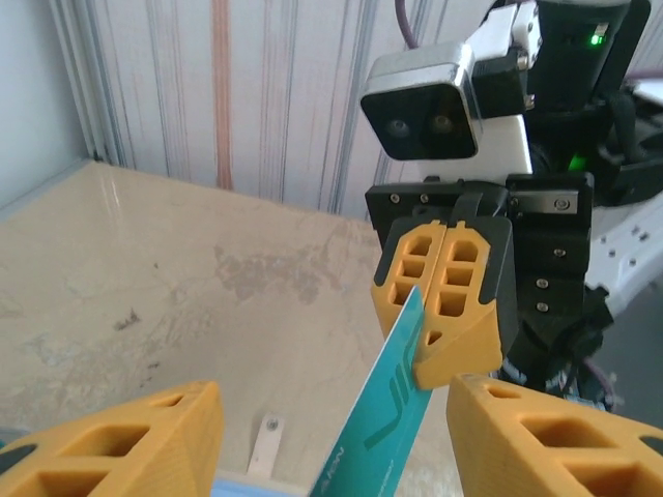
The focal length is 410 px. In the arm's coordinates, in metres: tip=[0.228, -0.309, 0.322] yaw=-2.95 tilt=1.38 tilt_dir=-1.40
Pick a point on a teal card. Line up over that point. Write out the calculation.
Teal card: at (365, 465)
Spot straight below the gripper: (321, 437)
Error right in the picture ≈ 0.015 m
Error up in the picture ≈ 0.001 m
Picture right, in the arm's axes = (cos(yaw), sin(yaw)) = (cos(-2.95), sin(-2.95)) = (-0.982, -0.190)
Picture up, in the arm's axes = (-sin(yaw), cos(yaw)) = (0.190, -0.982)
Move = error right × picture right + error up × picture up = 0.015 × (-0.982, -0.190) + 0.001 × (0.190, -0.982) = (-0.015, -0.004) m
Goal = tip + move = (0.228, -0.309) + (-0.015, -0.004) = (0.213, -0.313) m
Length of the move = √((-0.015)² + (-0.004)²) = 0.016 m
Lined up to begin with (within 0.02 m)? 0.016 < 0.02, so yes
